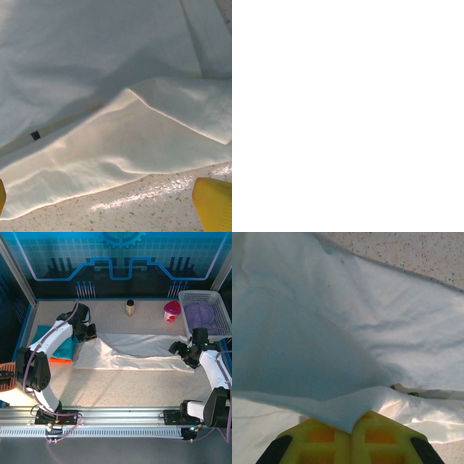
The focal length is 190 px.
How far forward is the small dark tag at x=35, y=135, measured from the fingertips along where the gripper points?
11.5 cm

sideways offset the small dark tag at x=35, y=135 vs gripper
7.0 cm left

